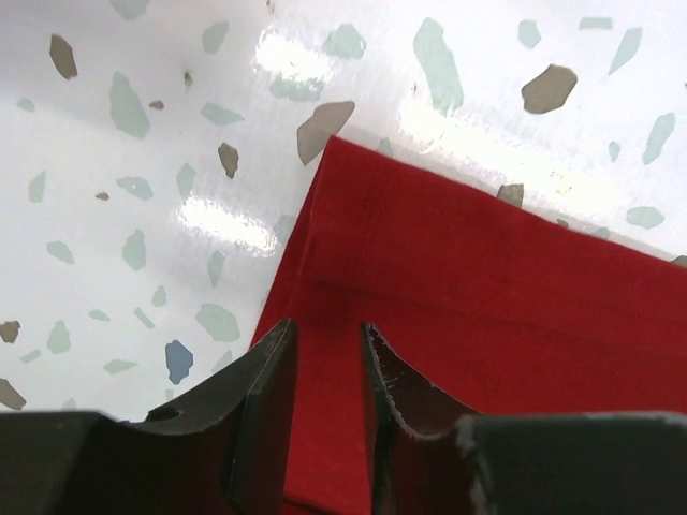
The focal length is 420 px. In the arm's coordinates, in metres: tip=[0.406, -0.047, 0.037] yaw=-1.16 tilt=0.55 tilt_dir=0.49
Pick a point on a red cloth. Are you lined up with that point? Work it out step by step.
Red cloth: at (528, 315)
Spot straight below the gripper: (332, 305)
Gap right in the picture ≈ 0.079 m
Gap up in the picture ≈ -0.002 m
Picture right, in the arm's axes = (cos(yaw), sin(yaw)) = (cos(-1.16), sin(-1.16)) = (0.399, -0.917)
Picture up, in the arm's axes = (-sin(yaw), cos(yaw)) = (0.917, 0.399)
Move = gap right × picture right + gap up × picture up = 0.079 × (0.399, -0.917) + (-0.002) × (0.917, 0.399) = (0.030, -0.073) m
Target = tip + move = (0.406, -0.047) + (0.030, -0.073) = (0.436, -0.120) m
Length of the move = √(0.030² + (-0.073)²) = 0.079 m
Lined up (within 0.02 m)? 0.079 ≥ 0.02, so no
